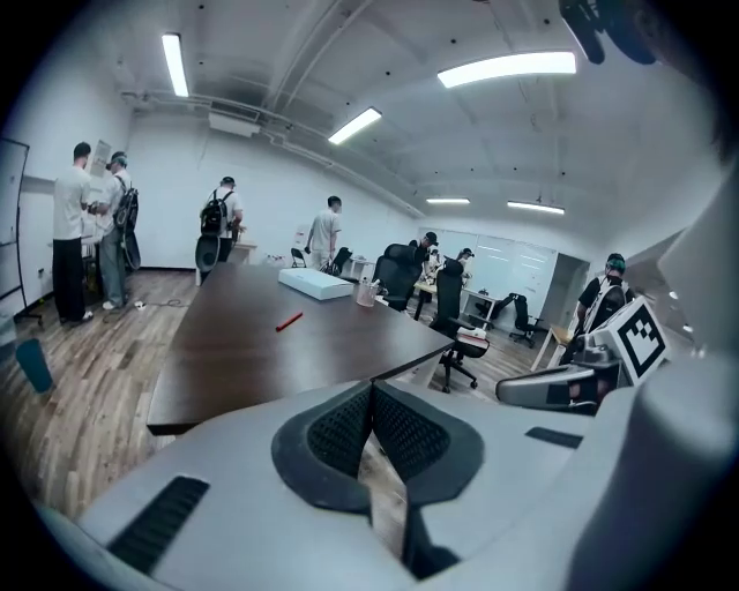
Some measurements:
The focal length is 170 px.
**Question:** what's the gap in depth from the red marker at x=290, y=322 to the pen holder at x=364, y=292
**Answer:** 0.32 meters

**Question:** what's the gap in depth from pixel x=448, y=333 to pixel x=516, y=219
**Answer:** 2.33 meters

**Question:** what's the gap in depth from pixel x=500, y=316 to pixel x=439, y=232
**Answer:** 1.52 meters

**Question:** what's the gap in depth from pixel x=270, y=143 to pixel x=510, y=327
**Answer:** 1.06 meters

